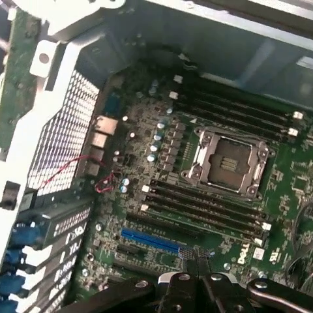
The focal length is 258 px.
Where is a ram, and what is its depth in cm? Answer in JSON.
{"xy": [13, 77], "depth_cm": 26.8}
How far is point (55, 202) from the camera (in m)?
0.248
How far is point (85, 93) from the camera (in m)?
0.248
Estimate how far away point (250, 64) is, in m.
0.246
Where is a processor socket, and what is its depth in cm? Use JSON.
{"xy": [226, 163], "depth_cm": 31.5}
